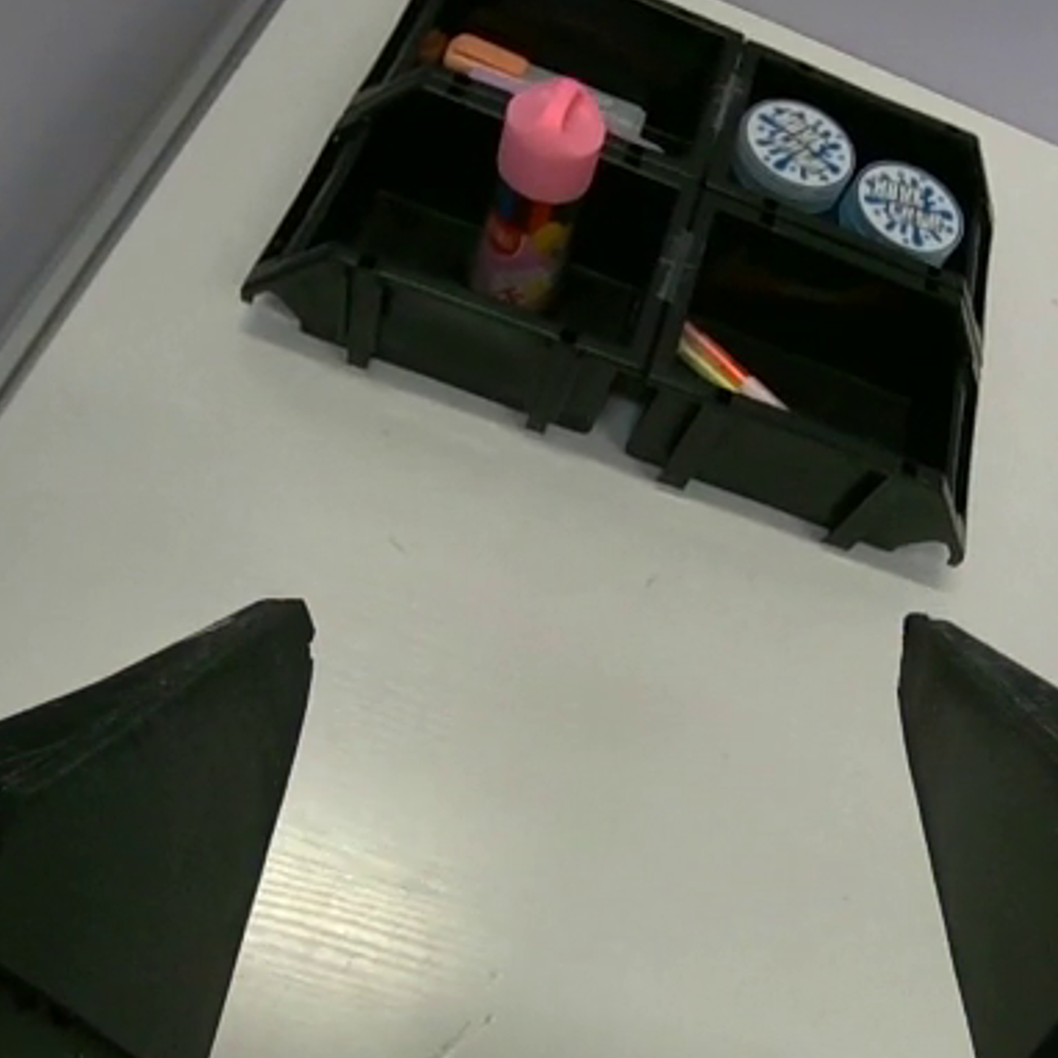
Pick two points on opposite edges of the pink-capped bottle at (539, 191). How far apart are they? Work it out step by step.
Real size ≈ 3.4 cm
Opposite edges: (499, 183), (577, 200)
Size in the image = √((577 − 499)² + (200 − 183)²) = 80 px
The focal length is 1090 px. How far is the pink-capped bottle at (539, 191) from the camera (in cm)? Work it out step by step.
Distance from the camera = focal length × real size ÷ size in the image = 1090 × 3.4 ÷ 80 = 46.3 cm
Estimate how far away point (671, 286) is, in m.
0.487
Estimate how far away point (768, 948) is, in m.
0.448
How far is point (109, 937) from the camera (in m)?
0.095
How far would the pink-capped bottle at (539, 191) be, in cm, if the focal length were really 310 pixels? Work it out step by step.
Distance from the camera = focal length × real size ÷ size in the image = 310 × 3.4 ÷ 80 = 13.2 cm
